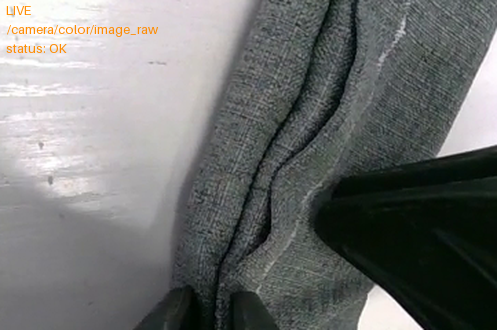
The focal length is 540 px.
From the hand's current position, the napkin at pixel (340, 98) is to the right.
